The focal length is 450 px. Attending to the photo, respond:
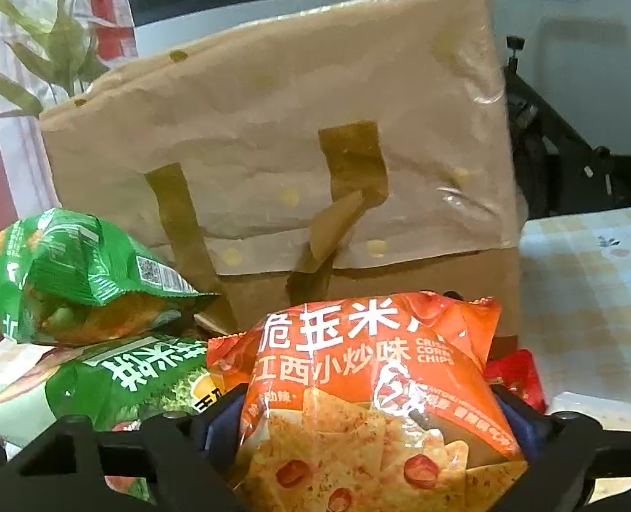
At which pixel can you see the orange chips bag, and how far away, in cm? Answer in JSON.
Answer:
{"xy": [368, 395], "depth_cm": 10.5}

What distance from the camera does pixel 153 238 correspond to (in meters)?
0.276

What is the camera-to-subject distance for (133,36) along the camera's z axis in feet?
2.766

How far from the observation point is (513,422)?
0.326ft

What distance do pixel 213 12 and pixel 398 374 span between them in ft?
4.383

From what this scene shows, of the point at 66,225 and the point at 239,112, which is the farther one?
the point at 239,112

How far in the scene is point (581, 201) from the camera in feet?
3.523

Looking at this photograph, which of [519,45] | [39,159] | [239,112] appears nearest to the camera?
[239,112]

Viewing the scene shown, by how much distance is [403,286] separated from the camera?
0.234 meters

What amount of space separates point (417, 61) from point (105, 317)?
19.0 cm

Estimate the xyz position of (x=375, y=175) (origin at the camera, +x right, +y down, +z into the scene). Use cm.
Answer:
(2.8, -3.8, 21.4)

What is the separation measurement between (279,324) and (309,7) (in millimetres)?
1449

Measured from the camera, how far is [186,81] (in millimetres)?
223

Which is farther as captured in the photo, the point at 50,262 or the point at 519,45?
the point at 519,45

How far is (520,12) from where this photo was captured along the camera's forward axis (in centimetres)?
128.1

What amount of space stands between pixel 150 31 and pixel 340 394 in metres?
1.270

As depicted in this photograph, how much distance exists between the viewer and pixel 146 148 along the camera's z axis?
0.820 ft

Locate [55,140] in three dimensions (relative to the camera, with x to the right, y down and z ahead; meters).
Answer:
(-0.180, -0.080, 0.274)
